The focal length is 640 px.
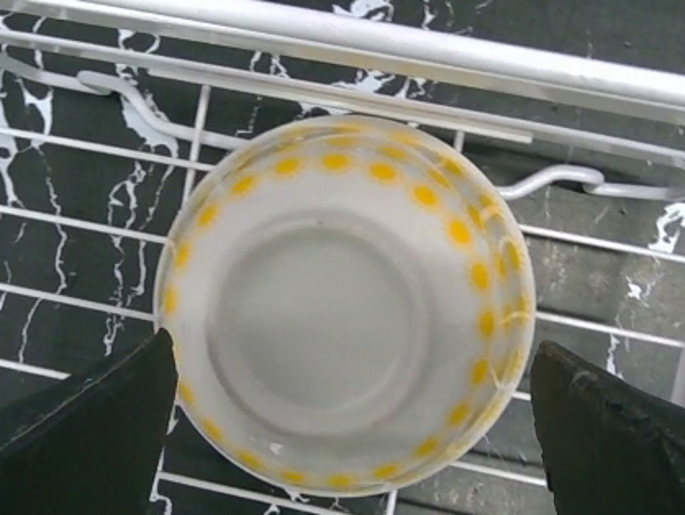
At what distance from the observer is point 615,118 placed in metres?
0.239

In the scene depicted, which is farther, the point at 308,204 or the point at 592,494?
the point at 308,204

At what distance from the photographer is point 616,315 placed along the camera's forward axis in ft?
0.789

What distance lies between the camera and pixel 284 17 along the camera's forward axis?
109mm

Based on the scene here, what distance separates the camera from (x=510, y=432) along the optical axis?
0.246 meters

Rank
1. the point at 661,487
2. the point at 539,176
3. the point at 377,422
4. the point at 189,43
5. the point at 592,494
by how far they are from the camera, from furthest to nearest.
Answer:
the point at 189,43 → the point at 539,176 → the point at 377,422 → the point at 592,494 → the point at 661,487

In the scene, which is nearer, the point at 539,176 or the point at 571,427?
the point at 571,427

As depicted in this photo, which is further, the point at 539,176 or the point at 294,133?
the point at 539,176

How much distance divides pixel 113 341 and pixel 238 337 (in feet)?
0.406

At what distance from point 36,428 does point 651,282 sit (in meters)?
0.218

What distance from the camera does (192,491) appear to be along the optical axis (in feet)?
0.861

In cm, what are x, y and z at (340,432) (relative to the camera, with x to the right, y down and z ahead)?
(-0.1, 4.4, 15.9)

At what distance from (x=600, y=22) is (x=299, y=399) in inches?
7.14

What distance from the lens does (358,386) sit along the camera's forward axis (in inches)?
6.22

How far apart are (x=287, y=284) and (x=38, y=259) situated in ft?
0.511

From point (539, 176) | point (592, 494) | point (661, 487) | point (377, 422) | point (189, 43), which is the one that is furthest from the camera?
point (189, 43)

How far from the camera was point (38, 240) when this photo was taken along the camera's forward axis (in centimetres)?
26.7

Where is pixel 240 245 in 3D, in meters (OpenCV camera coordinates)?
(-0.025, -0.003, 0.161)

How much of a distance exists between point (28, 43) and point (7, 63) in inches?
1.53

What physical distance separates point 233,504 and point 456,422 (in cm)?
14.1

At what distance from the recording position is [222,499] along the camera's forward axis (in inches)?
10.27

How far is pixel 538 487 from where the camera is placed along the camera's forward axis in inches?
9.65

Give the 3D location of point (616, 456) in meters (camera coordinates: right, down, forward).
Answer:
(0.042, 0.030, 0.096)
